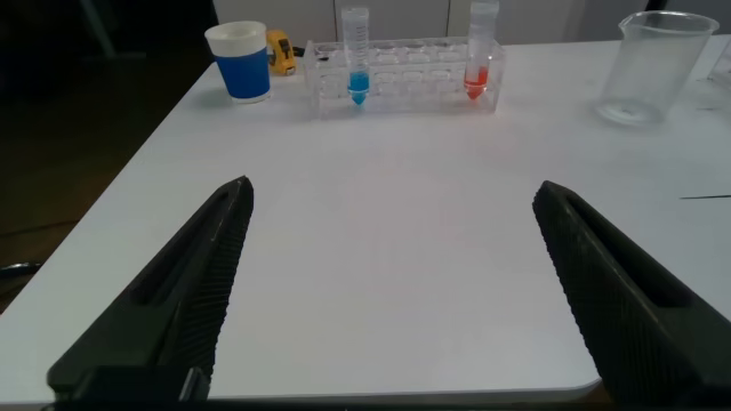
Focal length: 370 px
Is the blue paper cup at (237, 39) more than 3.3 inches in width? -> no
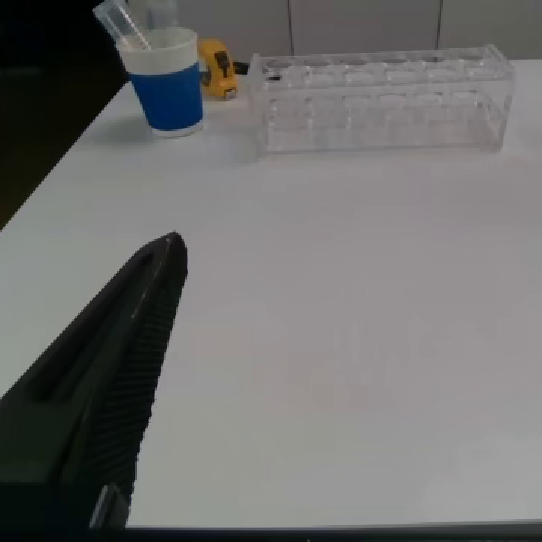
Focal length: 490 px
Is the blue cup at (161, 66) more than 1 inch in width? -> yes
